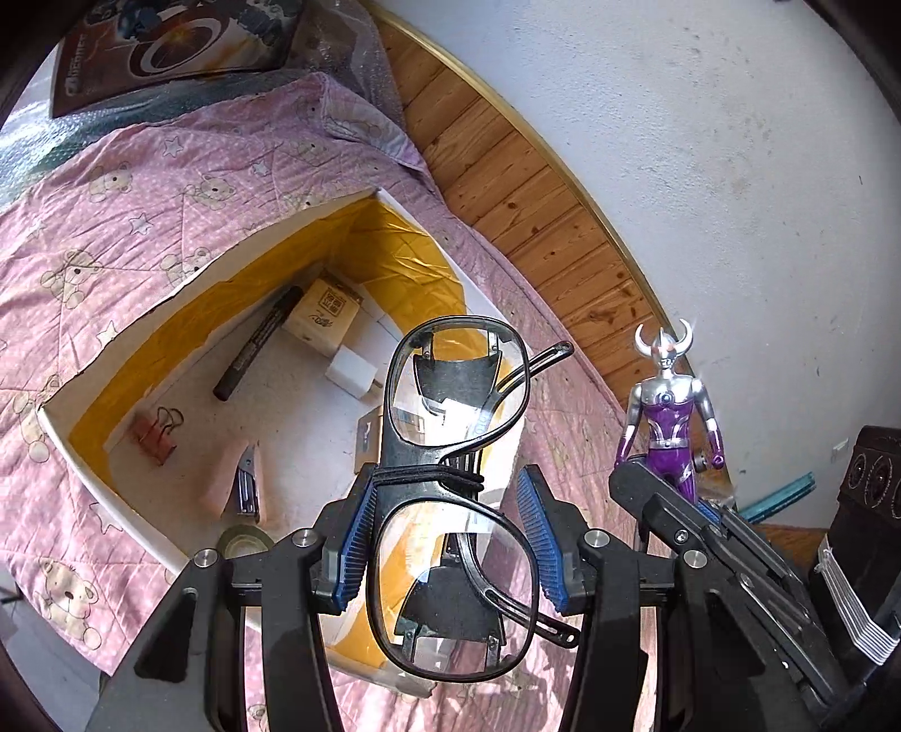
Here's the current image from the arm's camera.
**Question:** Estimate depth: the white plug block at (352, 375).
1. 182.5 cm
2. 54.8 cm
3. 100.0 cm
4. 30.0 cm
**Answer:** 4. 30.0 cm

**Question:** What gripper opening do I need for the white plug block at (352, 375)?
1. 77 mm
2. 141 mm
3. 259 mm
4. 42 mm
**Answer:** 4. 42 mm

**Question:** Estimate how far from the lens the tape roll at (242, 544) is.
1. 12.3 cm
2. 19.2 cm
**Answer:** 2. 19.2 cm

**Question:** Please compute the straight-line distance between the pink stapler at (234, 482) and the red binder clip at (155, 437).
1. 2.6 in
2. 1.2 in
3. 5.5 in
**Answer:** 1. 2.6 in

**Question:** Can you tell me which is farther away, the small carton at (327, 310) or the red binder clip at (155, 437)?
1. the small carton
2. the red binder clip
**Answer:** 1. the small carton

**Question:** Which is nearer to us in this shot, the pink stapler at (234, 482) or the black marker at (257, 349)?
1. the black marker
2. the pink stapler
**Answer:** 2. the pink stapler

